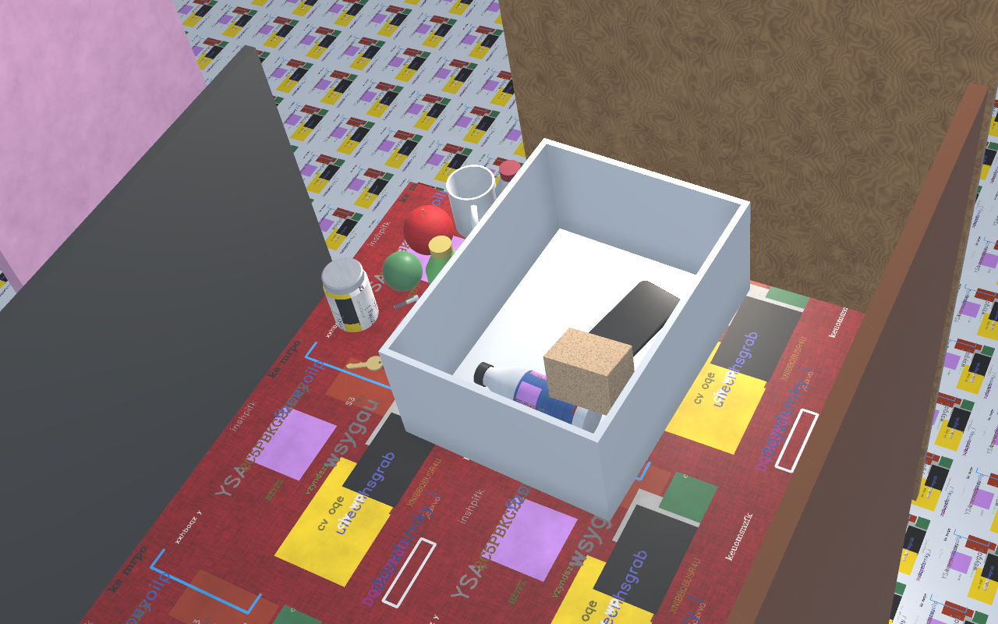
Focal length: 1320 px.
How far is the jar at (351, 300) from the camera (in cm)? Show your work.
Real span ≈ 10.5 cm
Endpoints: (337, 259), (361, 330)
Span in pixels = √((361 − 337)² + (330 − 259)²) = 75 px
Depth = focal length × real span ÷ span in pixels = 1320 × 10.5 ÷ 75 = 184.8 cm
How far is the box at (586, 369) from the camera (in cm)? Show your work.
Real span ≈ 8.9 cm
Endpoints: (575, 405), (597, 336)
Span in pixels = √((597 − 575)² + (405 − 336)²) = 72 px
Depth = focal length × real span ÷ span in pixels = 1320 × 8.9 ÷ 72 = 163.2 cm
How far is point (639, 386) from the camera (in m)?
1.512
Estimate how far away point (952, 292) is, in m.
2.107
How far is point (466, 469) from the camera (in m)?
1.657
